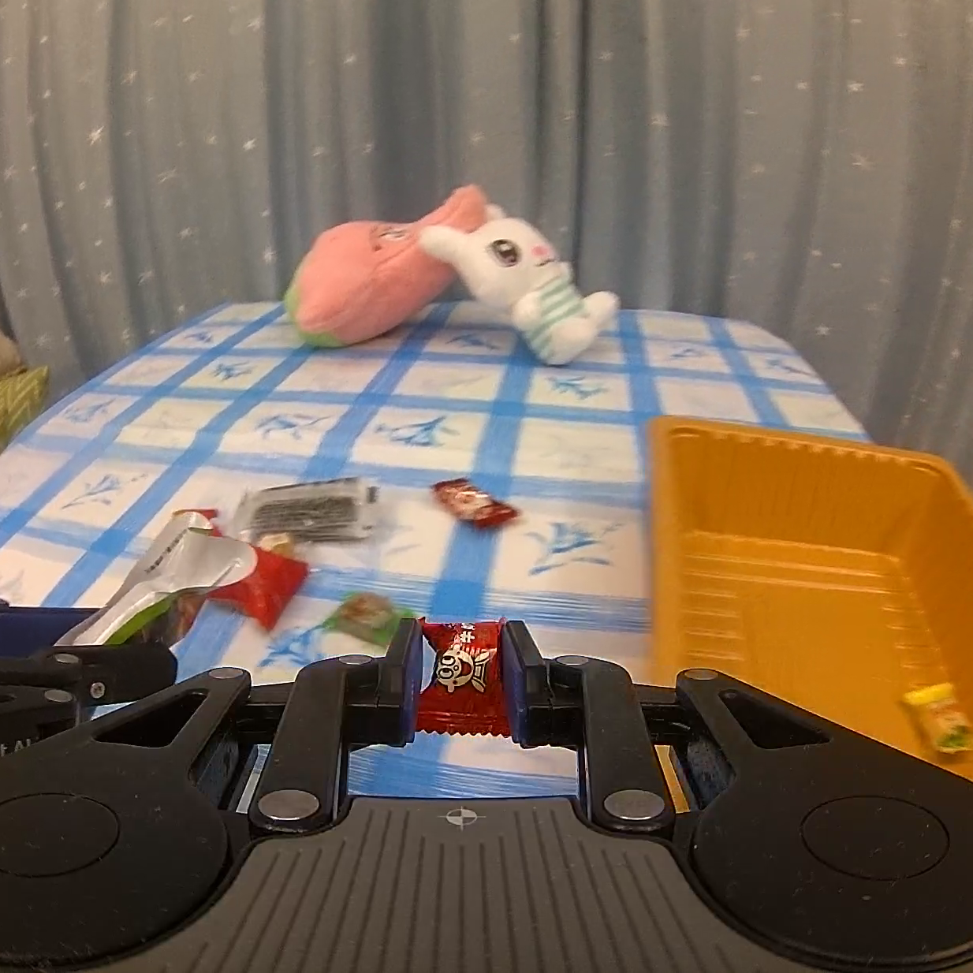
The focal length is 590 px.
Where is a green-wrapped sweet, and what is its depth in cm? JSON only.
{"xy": [364, 615], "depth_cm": 27.4}
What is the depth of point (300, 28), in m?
0.604
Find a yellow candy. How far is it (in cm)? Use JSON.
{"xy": [940, 717], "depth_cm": 19.2}
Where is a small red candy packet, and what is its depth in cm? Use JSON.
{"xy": [463, 678], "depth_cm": 12.7}
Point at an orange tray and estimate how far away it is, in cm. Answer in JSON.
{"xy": [825, 579], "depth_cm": 29.5}
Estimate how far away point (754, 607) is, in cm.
28.4
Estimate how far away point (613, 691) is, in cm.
8.4
